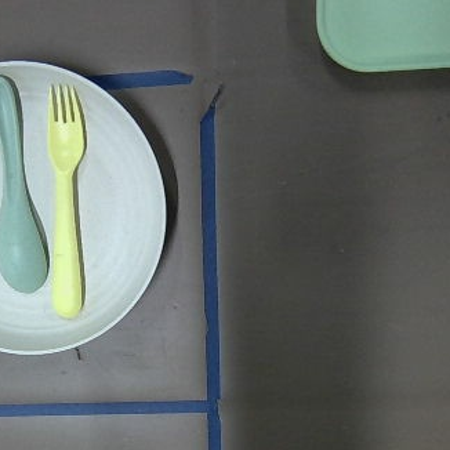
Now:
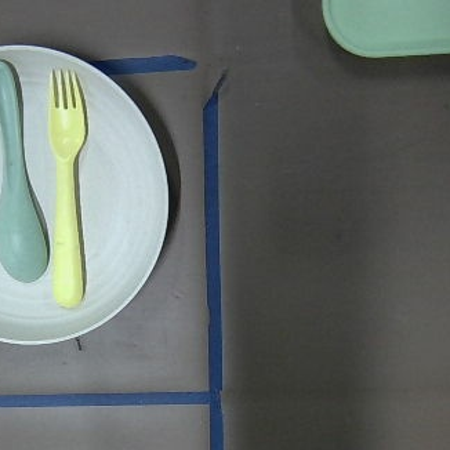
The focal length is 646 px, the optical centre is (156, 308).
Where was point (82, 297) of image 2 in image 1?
[81, 307]
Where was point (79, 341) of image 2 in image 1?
[78, 351]
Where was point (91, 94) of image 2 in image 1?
[90, 108]
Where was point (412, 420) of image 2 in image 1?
[407, 428]
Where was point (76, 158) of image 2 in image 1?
[75, 171]
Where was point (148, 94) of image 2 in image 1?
[146, 108]
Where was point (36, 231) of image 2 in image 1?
[36, 243]
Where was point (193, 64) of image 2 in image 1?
[190, 78]
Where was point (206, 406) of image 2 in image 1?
[204, 415]
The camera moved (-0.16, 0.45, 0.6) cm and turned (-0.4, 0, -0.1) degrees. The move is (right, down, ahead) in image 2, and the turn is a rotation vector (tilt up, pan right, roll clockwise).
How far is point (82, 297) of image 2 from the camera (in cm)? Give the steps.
Same point in image 1: (81, 307)
Lens distortion: small
Corrected for the turn = (81, 307) rotated by (0.4, 0, 0.1) degrees = (81, 302)
Disparity in y = 302 - 297 = 5 px, too small to triangulate
Depth ≈ 47.4 cm
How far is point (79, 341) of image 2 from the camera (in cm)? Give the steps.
Same point in image 1: (78, 351)
Lens distortion: small
Corrected for the turn = (78, 351) rotated by (0.4, 0, 0.1) degrees = (78, 346)
Disparity in y = 346 - 341 = 5 px, too small to triangulate
Depth ≈ 49.1 cm
